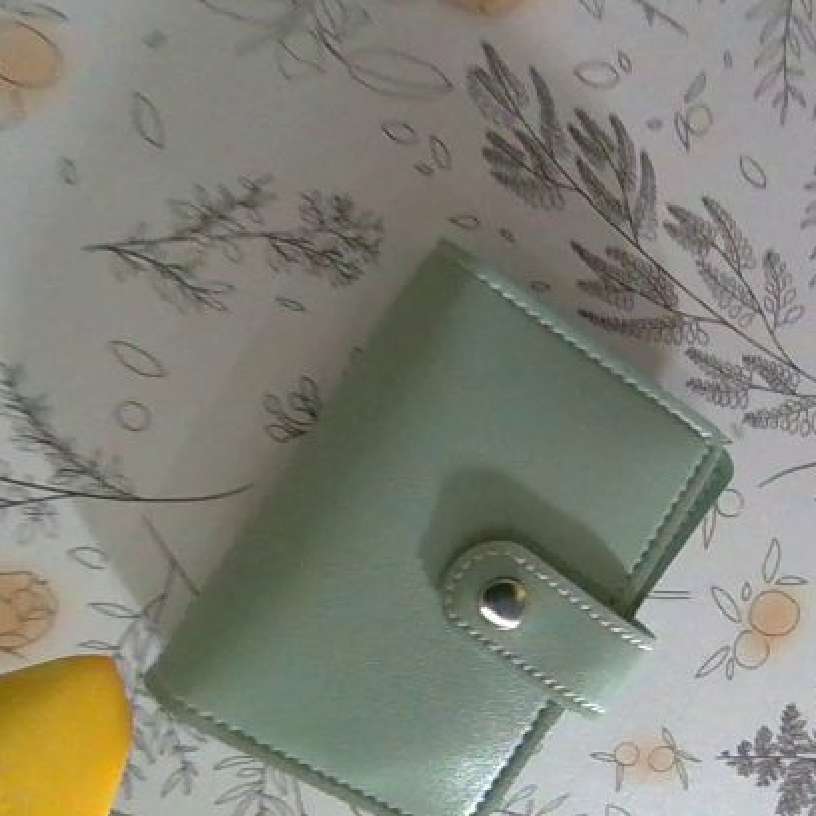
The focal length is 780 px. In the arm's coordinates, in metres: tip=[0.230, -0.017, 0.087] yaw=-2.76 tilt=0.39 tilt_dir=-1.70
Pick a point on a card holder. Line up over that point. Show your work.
Card holder: pixel (438, 578)
Spot straight below the gripper: (453, 547)
Offset right in the picture ≈ -0.003 m
Offset up in the picture ≈ -0.006 m
Picture right, in the arm's axes = (cos(yaw), sin(yaw)) = (cos(-2.76), sin(-2.76)) = (-0.928, -0.372)
Picture up, in the arm's axes = (-sin(yaw), cos(yaw)) = (0.372, -0.928)
Move = offset right × picture right + offset up × picture up = -0.003 × (-0.928, -0.372) + (-0.006) × (0.372, -0.928) = (0.001, 0.007) m
Goal = tip + move = (0.230, -0.017) + (0.001, 0.007) = (0.231, -0.010) m
Distance to move = √(0.001² + 0.007²) = 0.007 m
Lined up already (within 0.02 m)? 0.007 < 0.02, so yes
